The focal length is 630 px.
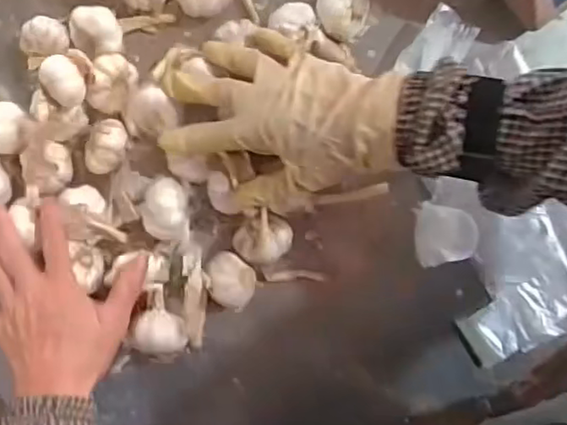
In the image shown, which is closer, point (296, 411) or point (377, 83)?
point (377, 83)

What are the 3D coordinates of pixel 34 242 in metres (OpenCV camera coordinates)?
(-0.206, 0.025, 0.500)

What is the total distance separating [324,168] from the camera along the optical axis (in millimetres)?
450

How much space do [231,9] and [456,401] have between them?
38.0 cm

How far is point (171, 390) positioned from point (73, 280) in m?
0.135

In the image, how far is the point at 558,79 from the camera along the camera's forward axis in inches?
14.96

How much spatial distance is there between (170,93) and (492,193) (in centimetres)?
25.4

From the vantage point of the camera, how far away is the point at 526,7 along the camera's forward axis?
51.2cm

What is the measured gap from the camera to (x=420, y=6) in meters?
0.543

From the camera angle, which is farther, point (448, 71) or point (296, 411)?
point (296, 411)

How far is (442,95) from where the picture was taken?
15.57 inches

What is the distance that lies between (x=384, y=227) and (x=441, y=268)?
0.056 m

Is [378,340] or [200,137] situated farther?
[378,340]

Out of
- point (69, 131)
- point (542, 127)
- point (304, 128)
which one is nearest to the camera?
point (542, 127)

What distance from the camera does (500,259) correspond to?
1.761ft

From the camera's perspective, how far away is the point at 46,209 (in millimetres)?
503

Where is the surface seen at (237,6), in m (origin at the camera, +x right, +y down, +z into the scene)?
(-0.040, -0.178, 0.536)

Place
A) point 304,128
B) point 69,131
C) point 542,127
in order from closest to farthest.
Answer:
point 542,127
point 304,128
point 69,131

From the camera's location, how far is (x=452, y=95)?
15.83 inches

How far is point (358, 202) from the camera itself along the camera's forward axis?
0.536m

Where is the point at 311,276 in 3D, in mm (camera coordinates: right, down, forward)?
(23, 55, 546)

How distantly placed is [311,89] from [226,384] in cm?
26.9

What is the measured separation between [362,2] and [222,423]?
37.6 centimetres
